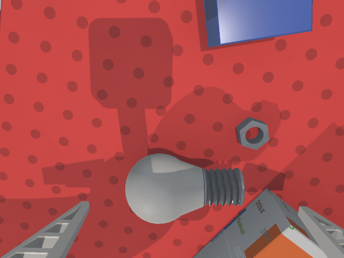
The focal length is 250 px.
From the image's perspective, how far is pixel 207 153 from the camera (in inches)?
7.36

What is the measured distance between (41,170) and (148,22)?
0.139 m

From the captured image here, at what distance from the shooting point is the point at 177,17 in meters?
0.159

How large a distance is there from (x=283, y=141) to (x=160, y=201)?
0.335ft

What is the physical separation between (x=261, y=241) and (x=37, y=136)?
17.7 cm

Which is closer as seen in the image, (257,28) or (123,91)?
(257,28)

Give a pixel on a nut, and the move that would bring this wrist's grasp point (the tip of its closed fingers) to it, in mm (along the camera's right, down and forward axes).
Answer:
(258, 138), offset (52, -30, 63)

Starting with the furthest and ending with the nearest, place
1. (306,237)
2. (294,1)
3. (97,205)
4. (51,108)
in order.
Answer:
(97,205), (51,108), (306,237), (294,1)

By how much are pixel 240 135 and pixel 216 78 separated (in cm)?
4.3

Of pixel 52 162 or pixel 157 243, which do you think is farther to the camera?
pixel 157 243

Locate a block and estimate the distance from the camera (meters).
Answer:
(255,19), 0.116 meters

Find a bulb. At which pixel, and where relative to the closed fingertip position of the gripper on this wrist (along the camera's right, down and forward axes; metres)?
(179,188), offset (-0.006, 0.000, 0.037)

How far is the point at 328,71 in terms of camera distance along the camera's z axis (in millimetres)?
167

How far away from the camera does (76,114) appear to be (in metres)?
0.180

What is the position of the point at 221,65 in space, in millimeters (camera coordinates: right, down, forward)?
(34, -43, 168)

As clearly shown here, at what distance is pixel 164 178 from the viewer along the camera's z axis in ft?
0.491

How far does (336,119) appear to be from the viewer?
17.7cm

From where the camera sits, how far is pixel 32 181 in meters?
0.198

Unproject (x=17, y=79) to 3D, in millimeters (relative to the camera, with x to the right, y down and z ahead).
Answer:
(-109, -35, 174)

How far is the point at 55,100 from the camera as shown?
17.8cm
